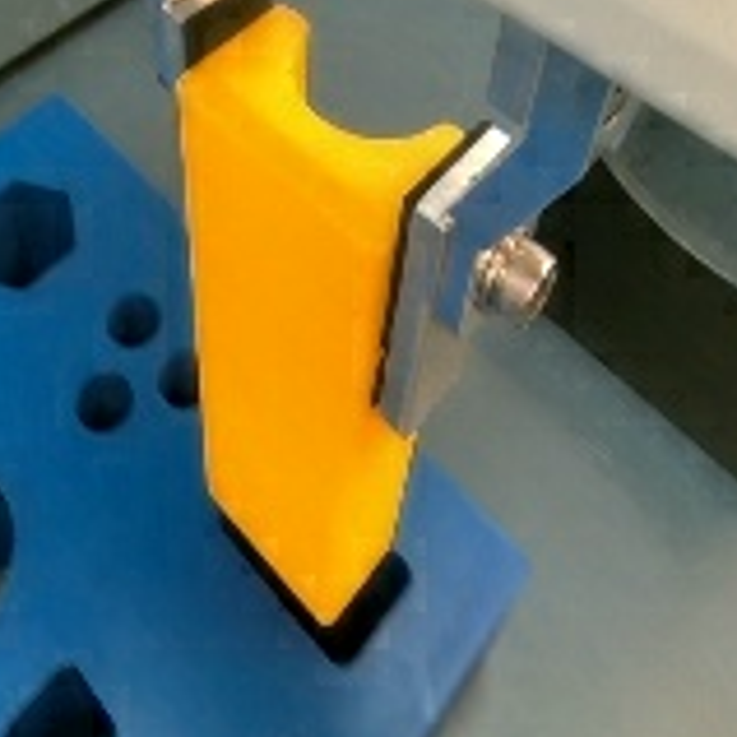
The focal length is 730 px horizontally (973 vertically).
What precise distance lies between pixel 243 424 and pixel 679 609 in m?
0.184

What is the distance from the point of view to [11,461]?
207 mm

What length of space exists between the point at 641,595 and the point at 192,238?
0.201 metres

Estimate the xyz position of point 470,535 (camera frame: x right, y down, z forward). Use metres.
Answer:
(0.029, 0.037, 0.216)

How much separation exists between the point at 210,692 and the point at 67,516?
2.32 inches

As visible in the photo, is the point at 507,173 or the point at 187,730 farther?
the point at 187,730

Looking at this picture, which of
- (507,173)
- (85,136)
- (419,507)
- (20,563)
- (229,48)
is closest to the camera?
(507,173)

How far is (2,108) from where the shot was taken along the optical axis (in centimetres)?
35.2

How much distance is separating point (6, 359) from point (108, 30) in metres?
0.216

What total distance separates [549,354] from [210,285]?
205 mm

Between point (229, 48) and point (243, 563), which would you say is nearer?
point (229, 48)

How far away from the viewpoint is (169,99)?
14.48 inches

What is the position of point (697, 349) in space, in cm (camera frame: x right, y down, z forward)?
(12.1, -0.5, 28.8)

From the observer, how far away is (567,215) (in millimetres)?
304

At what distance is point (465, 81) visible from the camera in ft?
1.315

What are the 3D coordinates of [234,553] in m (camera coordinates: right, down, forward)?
(-0.039, 0.040, 0.203)

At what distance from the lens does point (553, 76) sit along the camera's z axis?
0.094 meters

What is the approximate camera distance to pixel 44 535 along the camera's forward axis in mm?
197

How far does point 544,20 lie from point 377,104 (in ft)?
1.035

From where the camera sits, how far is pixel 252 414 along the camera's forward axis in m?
0.158

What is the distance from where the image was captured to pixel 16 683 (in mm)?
177

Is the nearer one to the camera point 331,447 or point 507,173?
point 507,173

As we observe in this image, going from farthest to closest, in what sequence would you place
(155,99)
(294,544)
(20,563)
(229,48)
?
(155,99) → (20,563) → (294,544) → (229,48)
